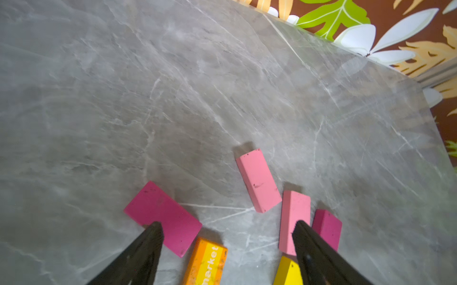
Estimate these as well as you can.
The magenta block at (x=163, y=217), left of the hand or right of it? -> Left
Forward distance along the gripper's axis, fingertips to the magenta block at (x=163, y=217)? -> 3.2 cm
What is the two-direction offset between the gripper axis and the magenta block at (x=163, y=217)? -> Left by 5.4 cm, down by 2.8 cm
